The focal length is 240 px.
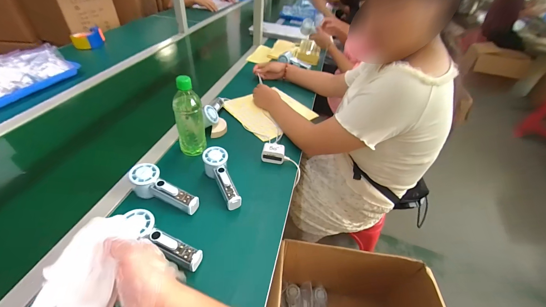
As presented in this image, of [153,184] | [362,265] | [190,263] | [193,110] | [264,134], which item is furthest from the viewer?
[362,265]

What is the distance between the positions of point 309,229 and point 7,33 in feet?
6.936

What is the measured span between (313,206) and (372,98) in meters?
0.400

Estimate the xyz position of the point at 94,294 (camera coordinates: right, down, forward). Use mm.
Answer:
(-229, 181, 306)

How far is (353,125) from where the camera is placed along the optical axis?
0.552 m

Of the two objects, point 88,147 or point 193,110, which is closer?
point 193,110

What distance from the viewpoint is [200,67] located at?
2.035 meters

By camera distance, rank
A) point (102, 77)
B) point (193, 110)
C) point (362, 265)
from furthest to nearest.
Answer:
1. point (362, 265)
2. point (102, 77)
3. point (193, 110)

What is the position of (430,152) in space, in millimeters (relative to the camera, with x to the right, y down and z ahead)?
(390, -3, 594)

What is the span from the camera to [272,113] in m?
0.792

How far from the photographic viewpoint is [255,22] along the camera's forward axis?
46.74 inches

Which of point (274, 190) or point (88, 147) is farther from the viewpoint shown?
point (88, 147)

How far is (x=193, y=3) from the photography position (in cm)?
177.1

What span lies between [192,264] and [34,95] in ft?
2.662

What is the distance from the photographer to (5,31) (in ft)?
4.782

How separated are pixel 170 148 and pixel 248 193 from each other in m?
0.262

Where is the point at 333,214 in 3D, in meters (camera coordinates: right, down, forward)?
(0.193, 0.195, 0.764)

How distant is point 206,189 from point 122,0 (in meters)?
1.917

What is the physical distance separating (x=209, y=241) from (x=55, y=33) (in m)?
1.856

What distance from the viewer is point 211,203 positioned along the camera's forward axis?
528 millimetres

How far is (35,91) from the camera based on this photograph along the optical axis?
0.765m

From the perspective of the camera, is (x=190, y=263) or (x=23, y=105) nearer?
(x=190, y=263)

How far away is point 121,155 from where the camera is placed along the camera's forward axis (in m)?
0.963
